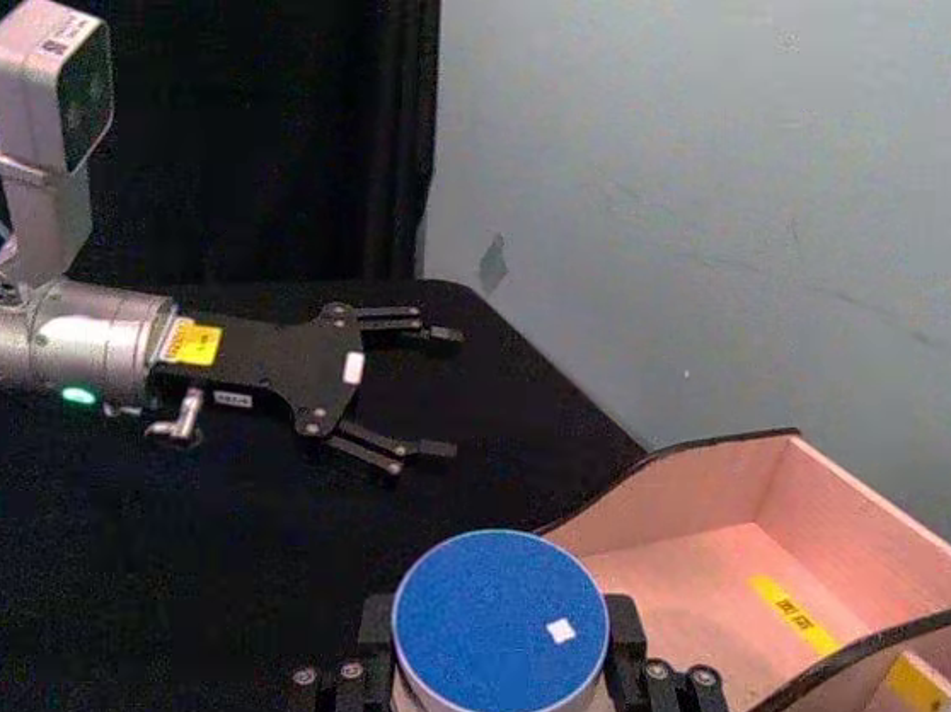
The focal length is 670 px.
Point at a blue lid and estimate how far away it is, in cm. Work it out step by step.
Position in the image: (500, 617)
Opposite edges: (392, 623), (607, 623)
Span in pixels = 607 - 392 = 215 px
True span ≈ 4.6 cm
Depth = focal length * true span / span in pixels = 670 * 4.6 / 215 = 14.3 cm
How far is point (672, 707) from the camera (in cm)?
12.8
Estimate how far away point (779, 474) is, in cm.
33.4
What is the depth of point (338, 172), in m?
0.903
